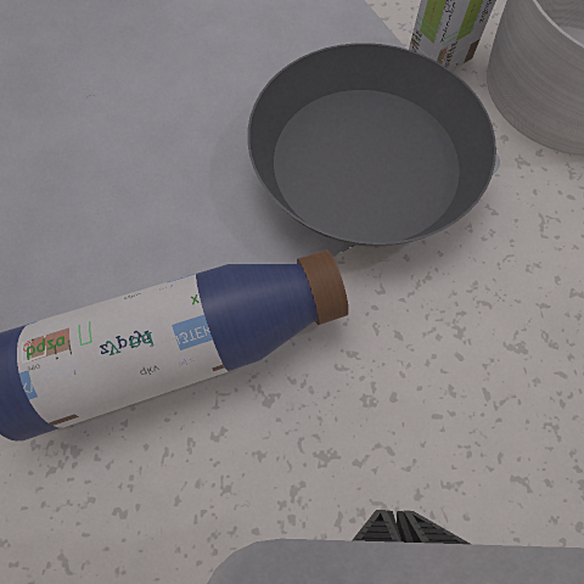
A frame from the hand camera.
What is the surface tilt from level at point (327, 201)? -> 0°
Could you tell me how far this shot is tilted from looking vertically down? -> 21°
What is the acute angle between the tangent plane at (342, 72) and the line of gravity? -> 27°
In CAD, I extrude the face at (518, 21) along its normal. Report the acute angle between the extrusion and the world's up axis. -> 88°
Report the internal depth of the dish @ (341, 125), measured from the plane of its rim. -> 2.1 centimeters
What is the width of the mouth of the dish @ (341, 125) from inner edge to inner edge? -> 11.8 centimeters
